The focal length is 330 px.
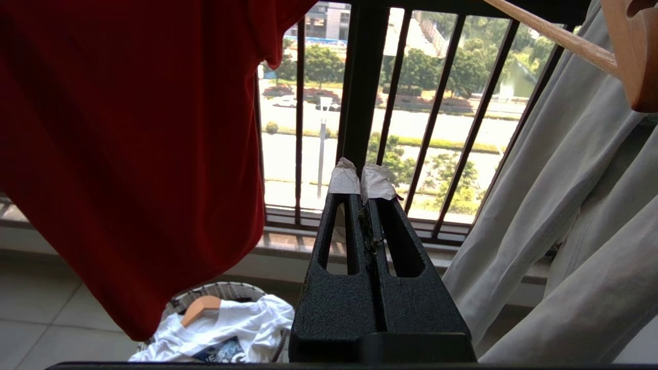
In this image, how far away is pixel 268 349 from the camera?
817 millimetres

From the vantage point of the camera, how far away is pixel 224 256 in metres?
0.60

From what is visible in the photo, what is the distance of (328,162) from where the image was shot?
119.7 cm

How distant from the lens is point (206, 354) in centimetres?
79.3

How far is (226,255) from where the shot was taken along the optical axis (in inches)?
23.61
